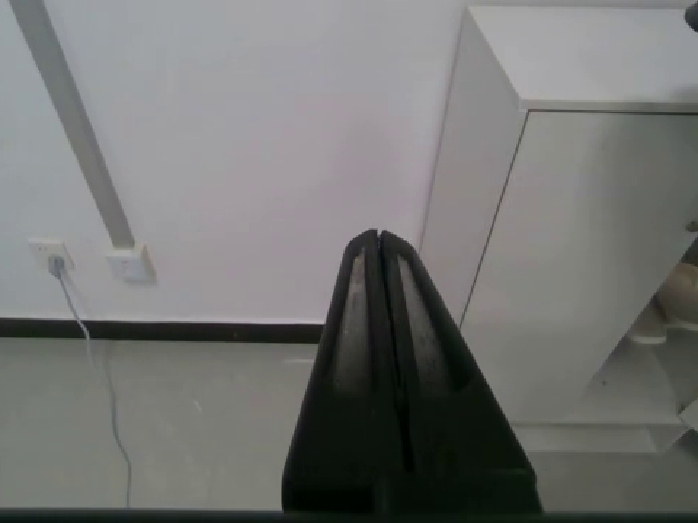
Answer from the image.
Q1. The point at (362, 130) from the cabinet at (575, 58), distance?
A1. 13.5 in.

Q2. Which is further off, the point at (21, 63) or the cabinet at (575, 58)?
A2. The point at (21, 63).

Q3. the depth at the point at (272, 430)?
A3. 39.7 in.

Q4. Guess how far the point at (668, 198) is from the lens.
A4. 20.2 in.

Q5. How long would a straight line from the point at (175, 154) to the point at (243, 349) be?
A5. 20.5 in.

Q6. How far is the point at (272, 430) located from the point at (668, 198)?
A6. 32.5 in.

